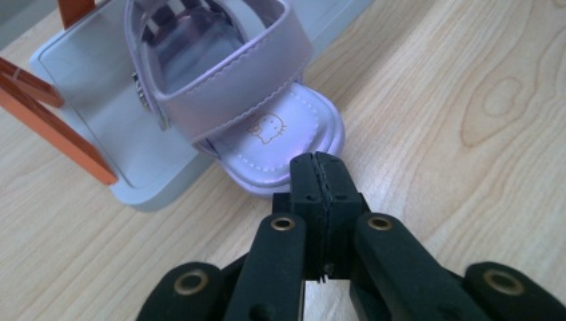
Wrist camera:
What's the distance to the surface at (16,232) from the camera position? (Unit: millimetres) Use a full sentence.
The depth of the surface at (16,232) is 186 millimetres.
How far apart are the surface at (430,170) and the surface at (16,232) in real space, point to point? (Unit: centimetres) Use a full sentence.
The straight-line distance between the surface at (430,170) and the surface at (16,232) is 24.9 centimetres.
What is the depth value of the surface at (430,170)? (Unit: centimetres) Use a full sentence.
From the viewpoint of this photo, the surface at (430,170) is 12.9 centimetres away.
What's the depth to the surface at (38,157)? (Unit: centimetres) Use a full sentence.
The camera sees the surface at (38,157) at a depth of 21.8 centimetres.
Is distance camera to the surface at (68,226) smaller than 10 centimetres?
no
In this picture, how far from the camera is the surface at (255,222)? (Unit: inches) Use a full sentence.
The range from the camera to the surface at (255,222) is 5.6 inches.
